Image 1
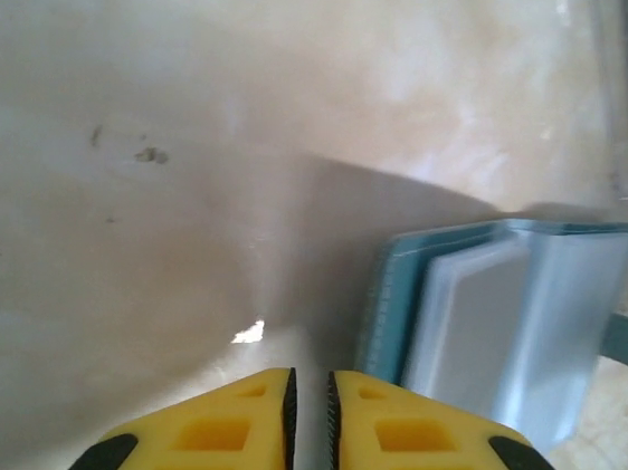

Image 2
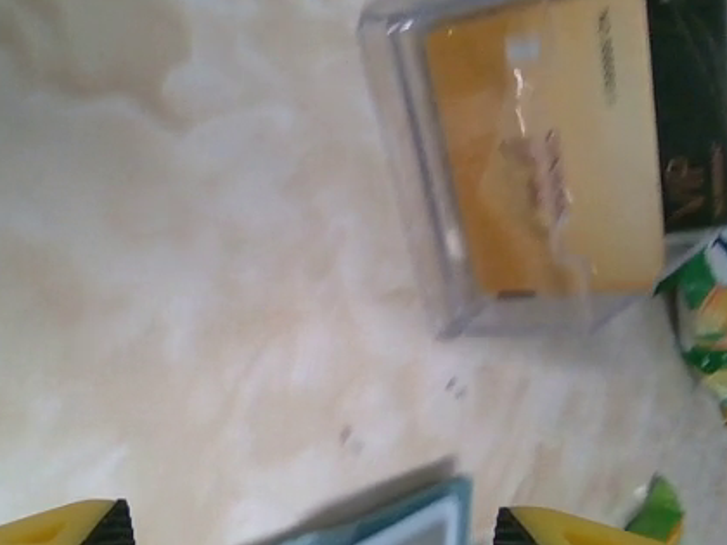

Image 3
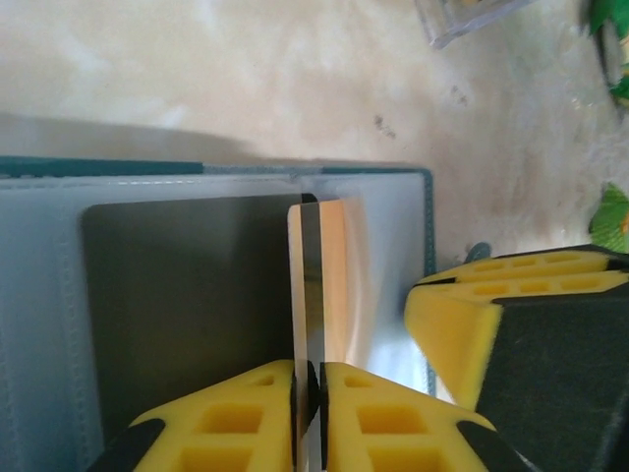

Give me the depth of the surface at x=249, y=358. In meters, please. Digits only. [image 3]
0.10
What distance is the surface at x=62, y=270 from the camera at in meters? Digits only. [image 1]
0.08
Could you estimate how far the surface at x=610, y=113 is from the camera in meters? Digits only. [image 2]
0.19
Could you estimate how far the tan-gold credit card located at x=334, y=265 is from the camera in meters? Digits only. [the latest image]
0.12
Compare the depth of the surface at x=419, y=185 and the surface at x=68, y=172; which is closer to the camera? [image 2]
surface at x=68, y=172
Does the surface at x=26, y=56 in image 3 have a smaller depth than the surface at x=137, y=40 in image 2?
Yep.
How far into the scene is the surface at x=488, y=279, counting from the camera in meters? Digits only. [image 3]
0.13
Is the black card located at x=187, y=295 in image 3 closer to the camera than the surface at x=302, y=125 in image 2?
Yep.
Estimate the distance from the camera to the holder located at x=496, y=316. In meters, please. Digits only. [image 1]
0.12
